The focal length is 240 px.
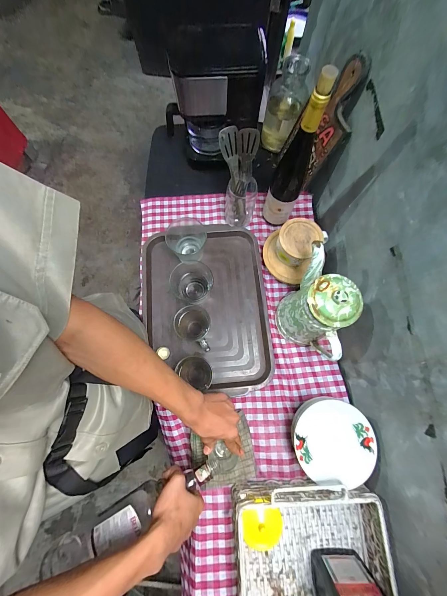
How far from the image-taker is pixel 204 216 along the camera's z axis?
68.5 cm

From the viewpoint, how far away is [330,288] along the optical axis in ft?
1.375

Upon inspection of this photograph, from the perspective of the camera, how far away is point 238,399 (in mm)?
544

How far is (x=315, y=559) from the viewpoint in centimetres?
45.0

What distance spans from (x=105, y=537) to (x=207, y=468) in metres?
0.176

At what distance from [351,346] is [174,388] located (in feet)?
1.359

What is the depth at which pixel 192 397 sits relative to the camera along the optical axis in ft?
1.234

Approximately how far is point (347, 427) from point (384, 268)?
307mm

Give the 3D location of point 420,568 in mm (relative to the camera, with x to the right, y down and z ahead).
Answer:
(304, 416, 371)

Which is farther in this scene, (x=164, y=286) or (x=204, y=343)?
(x=164, y=286)

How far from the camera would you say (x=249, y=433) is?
500 mm

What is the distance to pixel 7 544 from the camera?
0.742 ft

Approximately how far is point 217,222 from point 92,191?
115.4 cm

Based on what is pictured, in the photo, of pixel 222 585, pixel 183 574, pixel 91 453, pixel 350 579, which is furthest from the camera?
pixel 183 574

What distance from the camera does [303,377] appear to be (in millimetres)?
562

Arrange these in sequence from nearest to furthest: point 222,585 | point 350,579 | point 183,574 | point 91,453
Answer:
point 91,453 < point 350,579 < point 222,585 < point 183,574

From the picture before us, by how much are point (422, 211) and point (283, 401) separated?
1.428 ft

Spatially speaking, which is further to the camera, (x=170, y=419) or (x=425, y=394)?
(x=170, y=419)

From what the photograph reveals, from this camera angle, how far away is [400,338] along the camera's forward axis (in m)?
0.397

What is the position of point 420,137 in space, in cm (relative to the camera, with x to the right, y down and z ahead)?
(29.2, -23.8, 35.7)

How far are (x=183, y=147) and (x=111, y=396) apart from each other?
0.701 m

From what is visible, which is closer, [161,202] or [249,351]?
[249,351]

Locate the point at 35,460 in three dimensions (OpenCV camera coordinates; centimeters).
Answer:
(-19.8, 17.1, 25.3)
